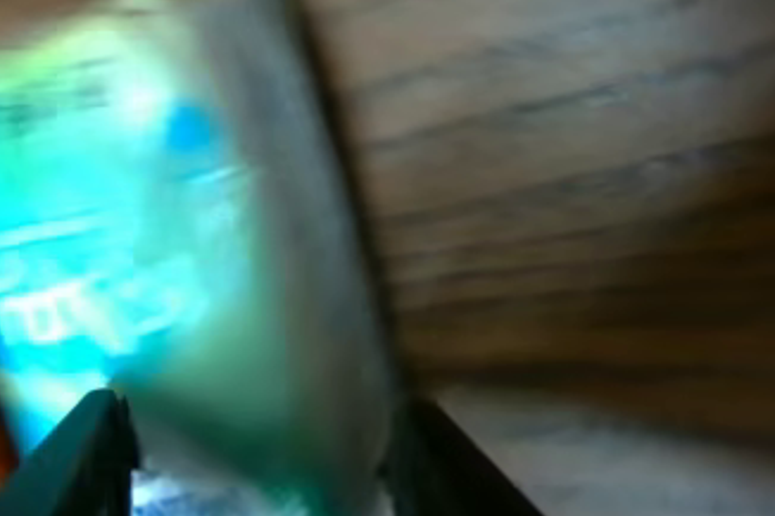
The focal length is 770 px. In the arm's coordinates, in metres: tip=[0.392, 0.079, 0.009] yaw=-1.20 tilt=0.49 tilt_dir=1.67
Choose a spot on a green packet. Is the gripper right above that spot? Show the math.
Green packet: pixel (112, 150)
Going straight down, the gripper lands at: (276, 434)
Offset right in the picture ≈ -0.017 m
Offset up in the picture ≈ 0.036 m
Picture right, in the arm's axes = (cos(yaw), sin(yaw)) = (cos(-1.20), sin(-1.20)) = (0.362, -0.932)
Picture up, in the arm's axes = (-sin(yaw), cos(yaw)) = (0.932, 0.362)
Move = offset right * picture right + offset up * picture up = -0.017 * (0.362, -0.932) + 0.036 * (0.932, 0.362) = (0.027, 0.029) m
Goal = tip + move = (0.392, 0.079) + (0.027, 0.029) = (0.419, 0.108) m
Distance to move = sqrt(0.027^2 + 0.029^2) = 0.040 m
Lined up (within 0.02 m)? 0.040 >= 0.02, so no
